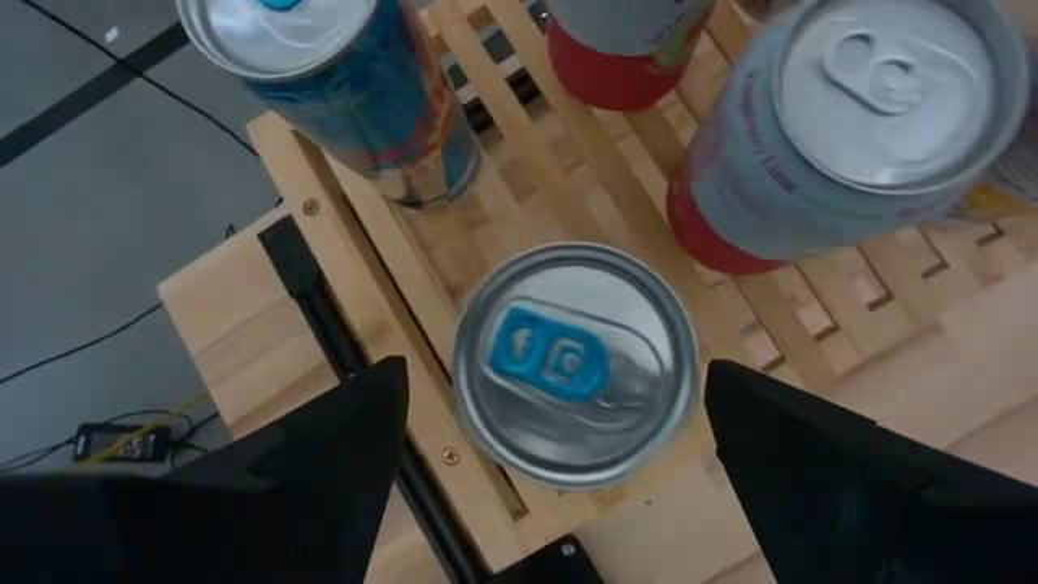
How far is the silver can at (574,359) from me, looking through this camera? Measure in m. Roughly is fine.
The camera is 0.11 metres from the silver can at (574,359).
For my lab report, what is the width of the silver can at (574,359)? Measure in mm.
I'd put it at 52 millimetres.
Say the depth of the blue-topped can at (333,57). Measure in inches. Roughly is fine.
5 inches or so.
